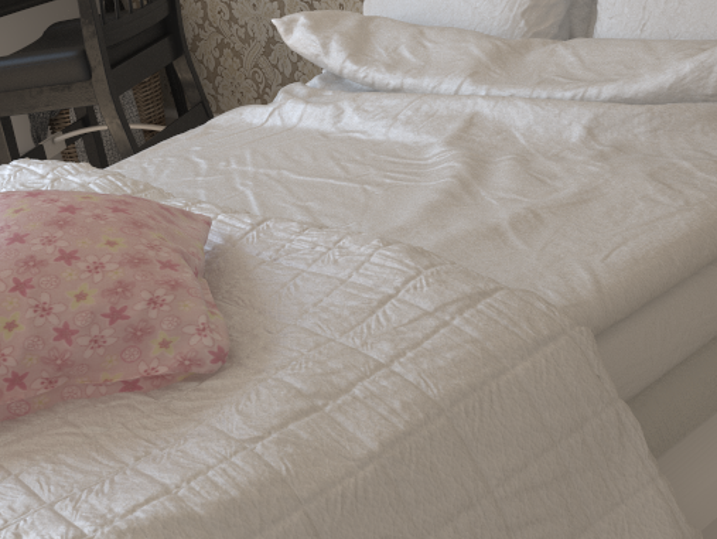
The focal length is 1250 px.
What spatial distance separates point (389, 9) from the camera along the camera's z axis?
2426mm

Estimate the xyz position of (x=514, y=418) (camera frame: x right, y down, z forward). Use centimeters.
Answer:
(14, 13, 118)

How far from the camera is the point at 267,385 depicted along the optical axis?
1.21 m

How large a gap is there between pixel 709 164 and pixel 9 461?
91cm

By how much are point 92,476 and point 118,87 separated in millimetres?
1860

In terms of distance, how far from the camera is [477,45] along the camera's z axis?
2.09 meters

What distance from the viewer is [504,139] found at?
1.83 metres

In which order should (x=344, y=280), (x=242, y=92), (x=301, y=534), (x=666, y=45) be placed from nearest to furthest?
1. (x=301, y=534)
2. (x=344, y=280)
3. (x=666, y=45)
4. (x=242, y=92)

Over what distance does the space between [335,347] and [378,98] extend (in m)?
0.90

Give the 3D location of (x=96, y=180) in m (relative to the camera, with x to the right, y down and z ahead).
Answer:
(-0.39, -0.13, 1.86)

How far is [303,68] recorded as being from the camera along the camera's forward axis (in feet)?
10.9

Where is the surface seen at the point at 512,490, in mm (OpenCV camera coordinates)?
(135, 194, 1166)

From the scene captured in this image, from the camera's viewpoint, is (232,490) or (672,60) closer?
(232,490)

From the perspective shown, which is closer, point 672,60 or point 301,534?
point 301,534

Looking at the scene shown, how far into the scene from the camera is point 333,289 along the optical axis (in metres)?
1.36

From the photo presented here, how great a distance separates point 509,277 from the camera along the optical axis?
1412mm

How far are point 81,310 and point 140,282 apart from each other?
0.07 meters

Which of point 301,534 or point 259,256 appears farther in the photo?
point 259,256

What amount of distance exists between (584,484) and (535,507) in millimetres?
60

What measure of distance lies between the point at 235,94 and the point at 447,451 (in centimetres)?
258

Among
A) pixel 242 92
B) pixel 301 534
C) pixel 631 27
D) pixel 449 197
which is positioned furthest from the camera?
pixel 242 92

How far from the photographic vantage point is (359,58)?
2245 millimetres

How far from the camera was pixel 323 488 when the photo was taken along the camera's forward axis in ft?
3.58
